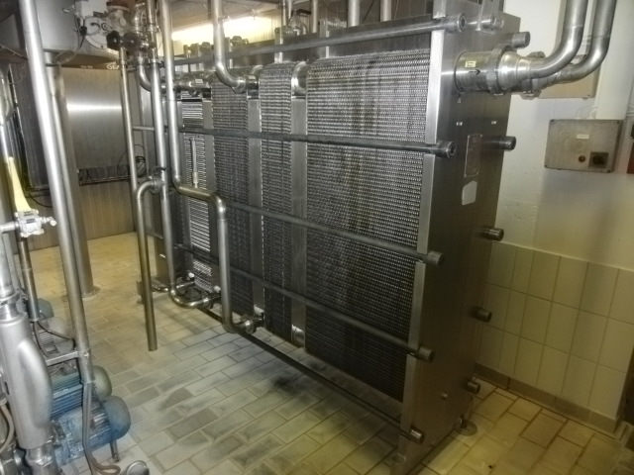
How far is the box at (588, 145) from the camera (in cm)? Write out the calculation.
Opposite edges: (545, 146), (619, 146)
Real span ~ 33.4 cm
Span in pixels = 619 - 545 = 74 px
Focal length ~ 440 px
Depth = focal length * real span / span in pixels = 440 * 33.4 / 74 = 198.6 cm
